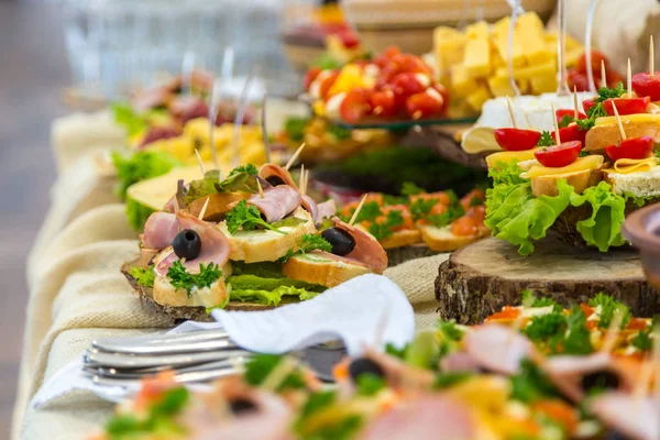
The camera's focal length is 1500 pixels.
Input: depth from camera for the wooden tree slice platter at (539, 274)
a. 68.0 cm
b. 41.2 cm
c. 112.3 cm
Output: c
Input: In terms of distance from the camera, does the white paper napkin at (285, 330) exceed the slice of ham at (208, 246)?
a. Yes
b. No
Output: b
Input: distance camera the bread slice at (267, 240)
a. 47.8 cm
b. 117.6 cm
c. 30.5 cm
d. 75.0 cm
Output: b
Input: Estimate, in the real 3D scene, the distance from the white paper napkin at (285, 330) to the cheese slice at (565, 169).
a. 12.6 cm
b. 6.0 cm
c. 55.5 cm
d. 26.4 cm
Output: d
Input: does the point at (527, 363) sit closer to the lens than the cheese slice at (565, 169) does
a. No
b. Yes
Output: b
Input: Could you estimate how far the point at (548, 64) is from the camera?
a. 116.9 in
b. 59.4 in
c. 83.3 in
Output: b
